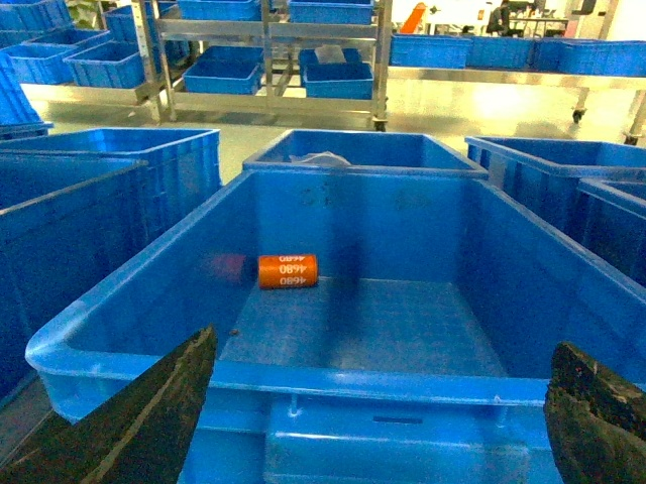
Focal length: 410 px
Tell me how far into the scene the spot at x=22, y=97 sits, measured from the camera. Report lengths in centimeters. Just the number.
96.6
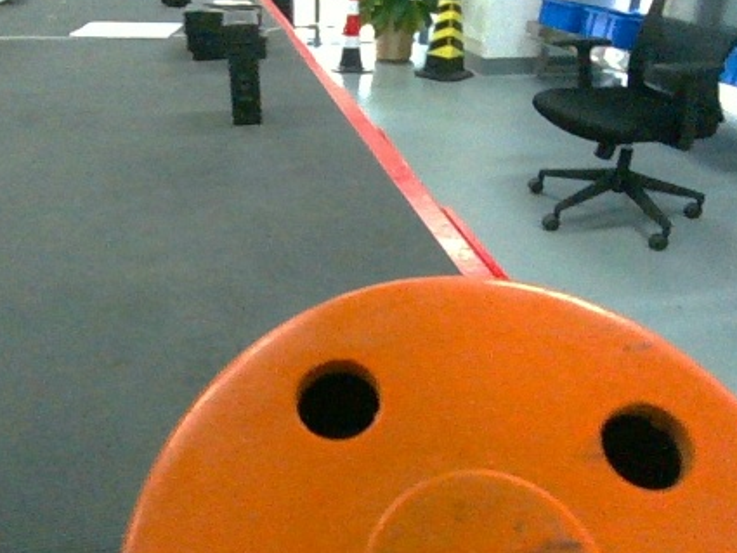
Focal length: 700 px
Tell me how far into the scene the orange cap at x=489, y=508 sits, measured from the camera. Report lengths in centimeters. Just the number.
7.2
